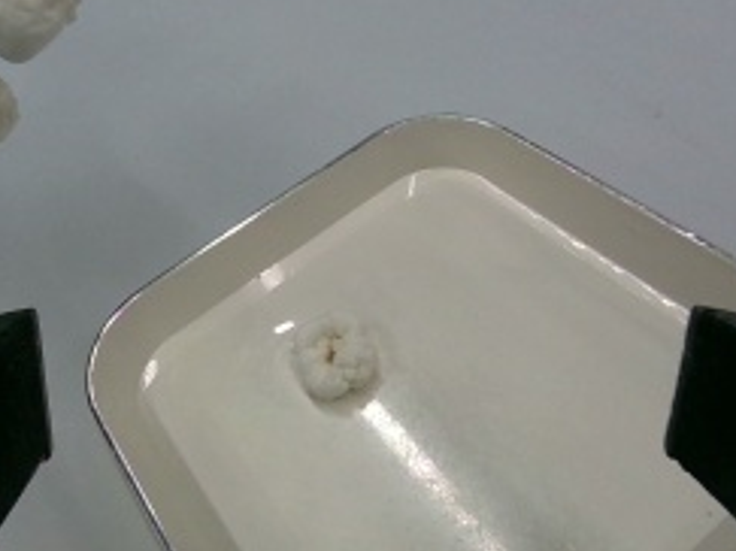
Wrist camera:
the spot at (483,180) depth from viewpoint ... 8.7 inches
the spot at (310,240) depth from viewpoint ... 8.6 inches
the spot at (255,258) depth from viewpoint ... 8.3 inches
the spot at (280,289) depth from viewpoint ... 8.2 inches
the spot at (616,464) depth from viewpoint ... 6.3 inches
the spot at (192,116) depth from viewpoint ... 10.9 inches
